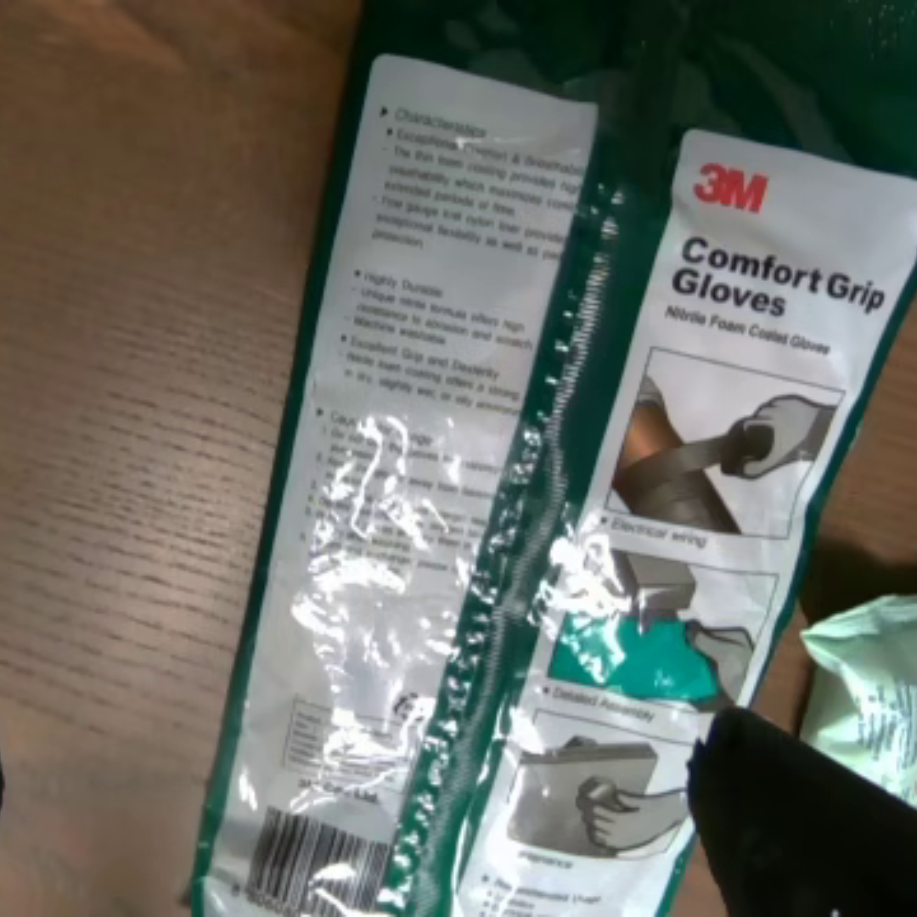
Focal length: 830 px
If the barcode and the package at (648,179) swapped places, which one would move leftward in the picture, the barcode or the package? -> the package
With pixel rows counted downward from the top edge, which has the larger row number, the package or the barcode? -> the barcode
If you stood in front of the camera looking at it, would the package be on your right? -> no
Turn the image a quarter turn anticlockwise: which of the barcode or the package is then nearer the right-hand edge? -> the barcode
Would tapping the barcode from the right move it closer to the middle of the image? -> no
